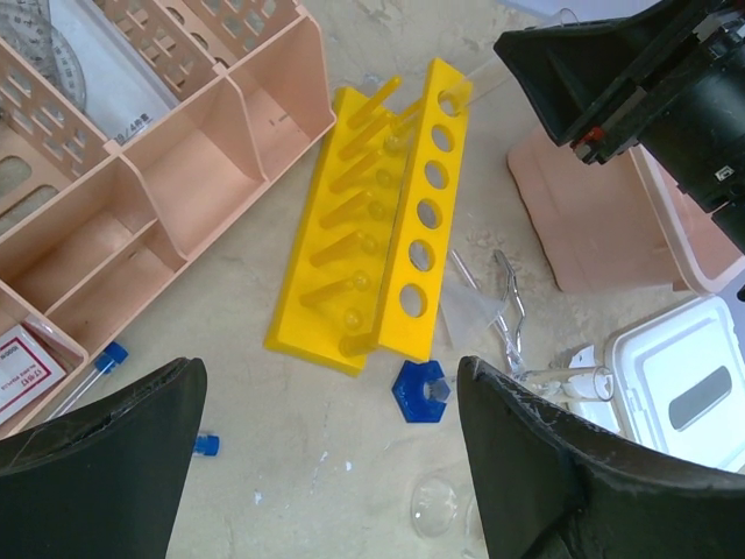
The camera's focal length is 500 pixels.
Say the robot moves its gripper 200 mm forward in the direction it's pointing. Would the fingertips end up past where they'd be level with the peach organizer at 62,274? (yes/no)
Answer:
Yes
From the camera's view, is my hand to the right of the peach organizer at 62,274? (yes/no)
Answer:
Yes
